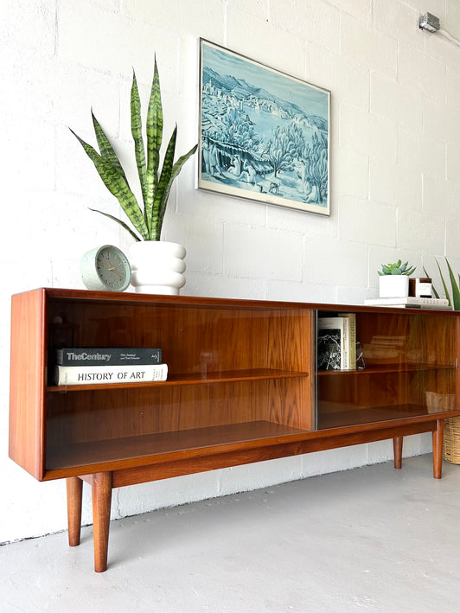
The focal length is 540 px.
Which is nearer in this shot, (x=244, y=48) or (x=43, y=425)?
(x=43, y=425)

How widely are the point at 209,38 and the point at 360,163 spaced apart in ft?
3.22

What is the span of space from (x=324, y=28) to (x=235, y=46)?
59 cm

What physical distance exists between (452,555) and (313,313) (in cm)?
90

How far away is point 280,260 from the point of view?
7.94 ft

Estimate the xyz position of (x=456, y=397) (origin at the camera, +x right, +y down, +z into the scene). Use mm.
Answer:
(1076, 431, 2549)

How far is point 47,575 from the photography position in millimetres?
1501

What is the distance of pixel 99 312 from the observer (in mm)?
1601

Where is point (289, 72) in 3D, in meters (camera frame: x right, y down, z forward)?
(0.27, -1.06, 2.48)

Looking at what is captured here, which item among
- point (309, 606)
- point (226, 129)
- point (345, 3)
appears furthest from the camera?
point (345, 3)

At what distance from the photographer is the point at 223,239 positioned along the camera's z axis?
2.25 metres

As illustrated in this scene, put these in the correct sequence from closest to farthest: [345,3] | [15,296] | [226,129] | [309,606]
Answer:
[309,606] → [15,296] → [226,129] → [345,3]

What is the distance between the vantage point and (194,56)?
219 centimetres

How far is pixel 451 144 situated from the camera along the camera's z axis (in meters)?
3.26

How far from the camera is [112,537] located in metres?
1.76

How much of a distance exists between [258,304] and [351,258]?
3.20 feet

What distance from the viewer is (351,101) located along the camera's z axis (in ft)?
8.97

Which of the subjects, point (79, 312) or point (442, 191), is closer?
point (79, 312)

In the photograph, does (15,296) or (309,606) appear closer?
(309,606)

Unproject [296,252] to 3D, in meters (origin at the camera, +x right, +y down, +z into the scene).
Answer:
(0.30, -0.25, 2.48)

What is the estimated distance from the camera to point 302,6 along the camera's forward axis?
2.53m

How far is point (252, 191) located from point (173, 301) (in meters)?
0.84

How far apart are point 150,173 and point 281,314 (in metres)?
0.69
